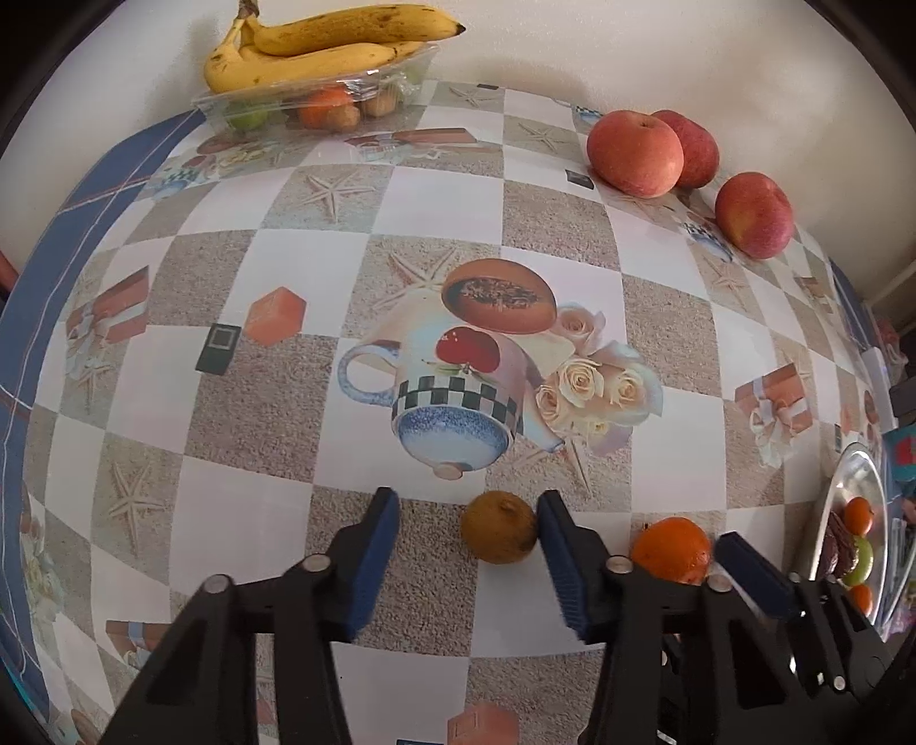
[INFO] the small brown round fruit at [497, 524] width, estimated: 2.6 cm
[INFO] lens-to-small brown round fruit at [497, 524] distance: 11.2 cm
